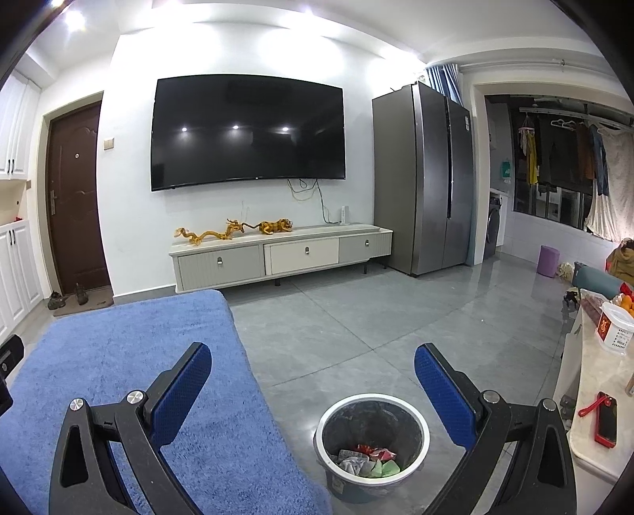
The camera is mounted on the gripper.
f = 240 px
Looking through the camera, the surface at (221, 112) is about 55.0 in away.
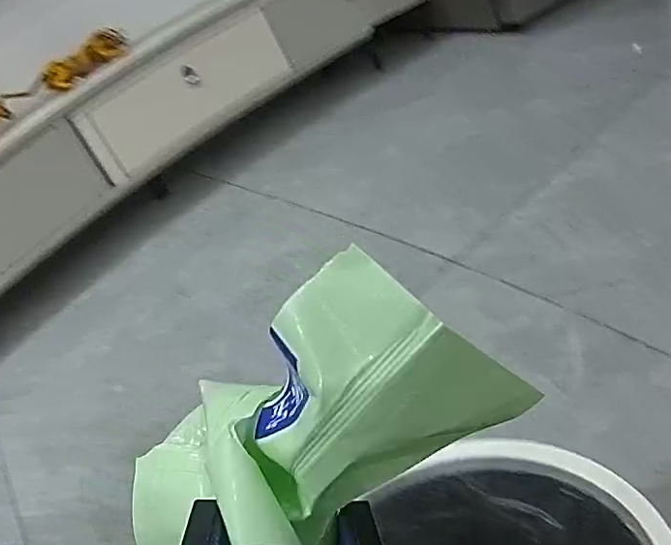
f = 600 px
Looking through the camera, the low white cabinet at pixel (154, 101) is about 57.4 in away.
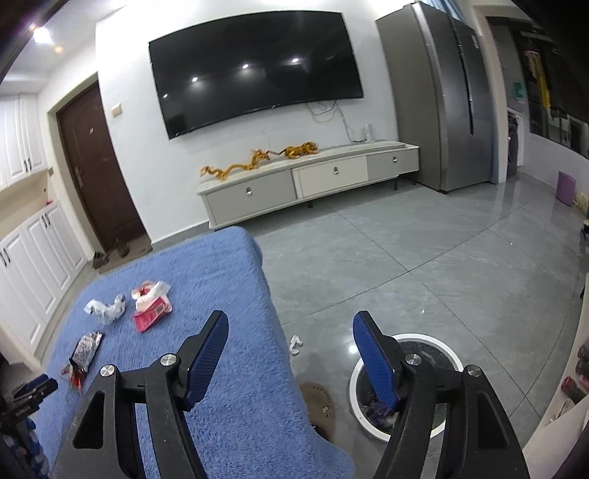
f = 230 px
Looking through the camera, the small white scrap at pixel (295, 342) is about 31.5 in away.
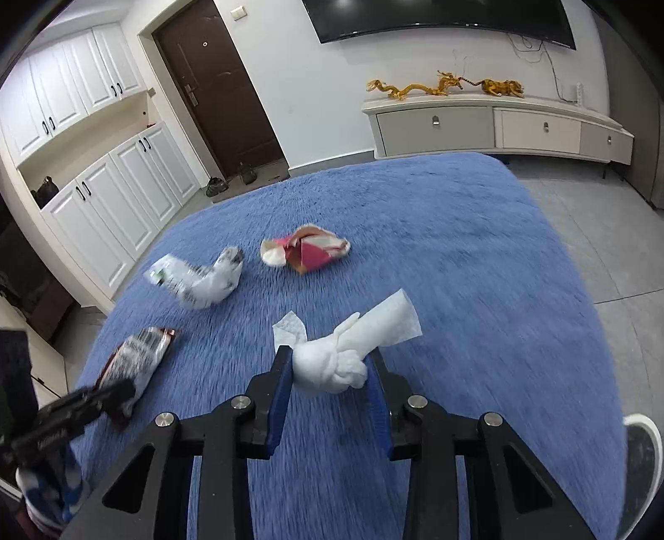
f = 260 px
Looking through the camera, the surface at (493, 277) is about 5.9 in away.
